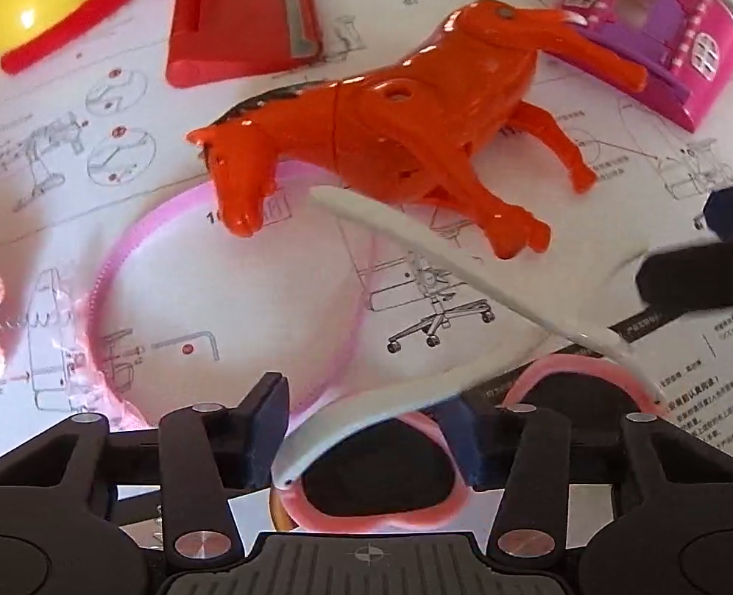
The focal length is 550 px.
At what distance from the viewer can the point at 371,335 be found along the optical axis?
0.197 metres

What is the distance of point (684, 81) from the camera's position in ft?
0.722

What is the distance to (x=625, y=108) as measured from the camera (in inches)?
9.68

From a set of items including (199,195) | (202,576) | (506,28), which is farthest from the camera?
(199,195)

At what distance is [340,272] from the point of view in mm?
208

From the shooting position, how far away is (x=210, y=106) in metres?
0.247

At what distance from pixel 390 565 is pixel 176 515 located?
1.19 inches

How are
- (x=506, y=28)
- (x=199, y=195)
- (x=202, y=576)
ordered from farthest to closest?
(x=199, y=195) > (x=506, y=28) > (x=202, y=576)

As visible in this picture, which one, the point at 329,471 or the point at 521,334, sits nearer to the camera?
the point at 329,471

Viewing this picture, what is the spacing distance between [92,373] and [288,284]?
0.083 metres

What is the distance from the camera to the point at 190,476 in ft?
0.259

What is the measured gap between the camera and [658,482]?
7.1 cm

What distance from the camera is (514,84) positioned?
200 millimetres

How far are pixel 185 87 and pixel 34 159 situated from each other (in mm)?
87

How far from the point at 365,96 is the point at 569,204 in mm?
102

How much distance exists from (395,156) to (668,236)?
0.418ft

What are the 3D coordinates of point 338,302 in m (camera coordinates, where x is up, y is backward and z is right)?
(-0.002, -0.202, -0.010)

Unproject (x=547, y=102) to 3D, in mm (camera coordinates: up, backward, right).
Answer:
(94, -247, 89)

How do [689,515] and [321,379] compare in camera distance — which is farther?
[321,379]

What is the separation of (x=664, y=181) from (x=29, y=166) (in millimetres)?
309

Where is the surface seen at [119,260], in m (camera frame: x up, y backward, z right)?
(0.014, -0.208, -0.101)

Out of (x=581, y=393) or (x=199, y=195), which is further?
(x=199, y=195)

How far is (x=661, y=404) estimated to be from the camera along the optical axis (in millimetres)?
178
